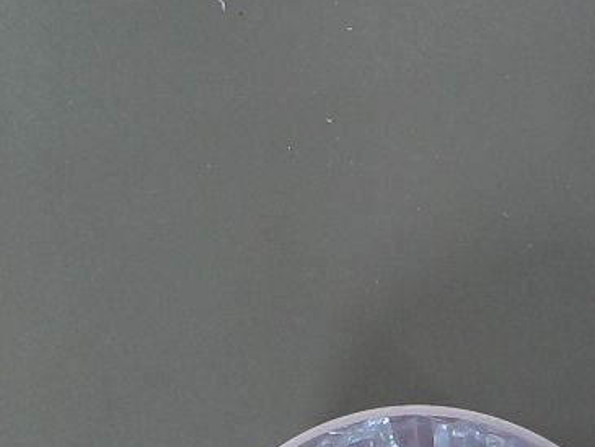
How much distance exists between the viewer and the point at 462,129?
14.99 inches

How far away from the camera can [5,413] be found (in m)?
0.407

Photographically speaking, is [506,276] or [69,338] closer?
[506,276]

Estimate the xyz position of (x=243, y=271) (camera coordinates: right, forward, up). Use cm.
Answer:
(-2.7, 39.3, -2.5)

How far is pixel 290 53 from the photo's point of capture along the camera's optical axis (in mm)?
398

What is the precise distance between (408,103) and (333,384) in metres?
0.148

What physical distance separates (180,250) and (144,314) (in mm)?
37

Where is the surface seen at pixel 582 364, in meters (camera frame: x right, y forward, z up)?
(0.140, 0.363, -0.070)

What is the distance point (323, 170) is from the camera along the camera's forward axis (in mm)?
390

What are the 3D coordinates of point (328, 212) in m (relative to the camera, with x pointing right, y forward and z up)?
(0.016, 0.389, 0.005)

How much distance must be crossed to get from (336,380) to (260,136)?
13.1 centimetres

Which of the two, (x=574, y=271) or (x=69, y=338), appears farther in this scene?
(x=69, y=338)

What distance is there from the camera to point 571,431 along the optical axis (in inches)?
14.29

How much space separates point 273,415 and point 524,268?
14.6 centimetres

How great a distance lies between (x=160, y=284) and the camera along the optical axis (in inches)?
15.73

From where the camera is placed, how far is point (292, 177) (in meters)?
0.393

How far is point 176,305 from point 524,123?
0.657 ft

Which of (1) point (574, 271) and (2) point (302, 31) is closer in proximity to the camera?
(1) point (574, 271)

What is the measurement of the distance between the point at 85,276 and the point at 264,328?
9.7 cm

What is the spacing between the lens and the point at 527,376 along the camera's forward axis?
14.46 inches

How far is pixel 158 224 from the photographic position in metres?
0.402
